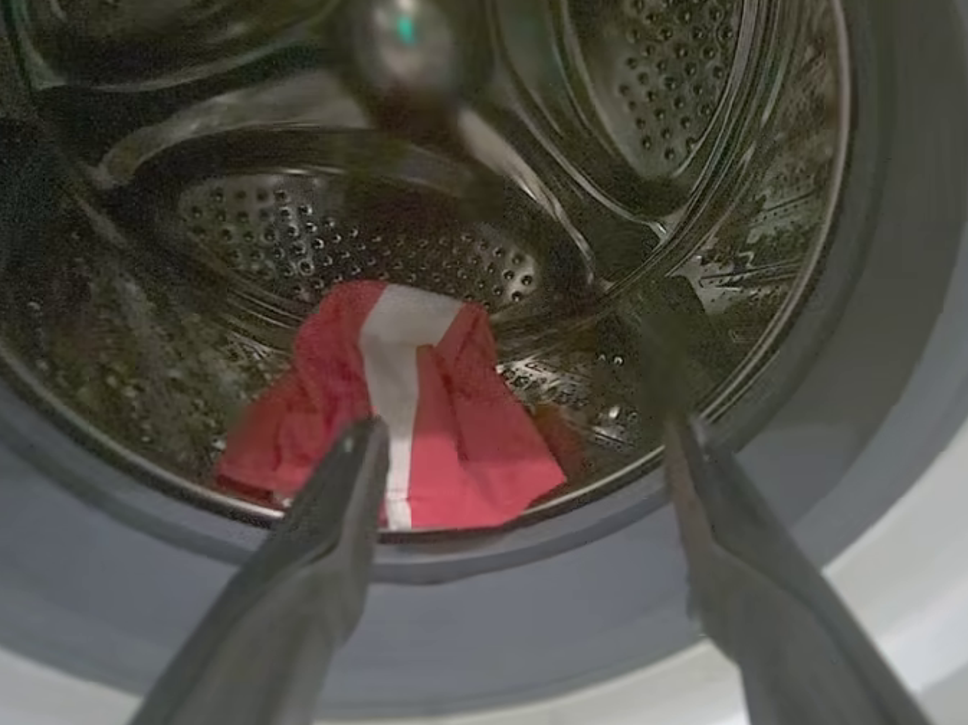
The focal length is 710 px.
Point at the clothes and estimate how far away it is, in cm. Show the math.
Position in the image: (463, 427)
Endpoints: (278, 378), (551, 445)
Apparent size = √((551 - 278)² + (445 - 378)²) = 281 px
Physical size ≈ 13.6 cm
Distance = focal length × physical size / apparent size = 710 × 13.6 / 281 = 34.4 cm
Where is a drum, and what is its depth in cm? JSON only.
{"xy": [635, 71], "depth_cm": 50.4}
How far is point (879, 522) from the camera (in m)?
0.243
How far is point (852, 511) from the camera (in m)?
0.231
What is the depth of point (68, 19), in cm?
42.8
